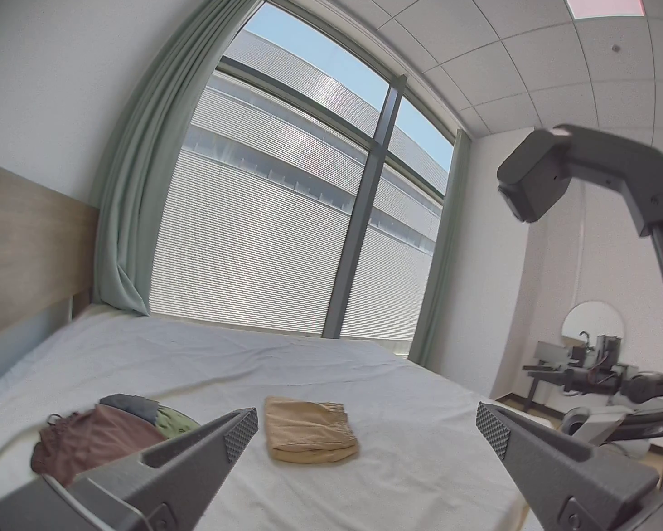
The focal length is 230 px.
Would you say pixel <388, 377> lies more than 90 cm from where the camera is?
Yep

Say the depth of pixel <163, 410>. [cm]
~42.6 cm

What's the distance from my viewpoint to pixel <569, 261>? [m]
~1.769 m

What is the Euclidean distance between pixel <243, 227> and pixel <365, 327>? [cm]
~124.8 cm

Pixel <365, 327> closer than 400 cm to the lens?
Yep

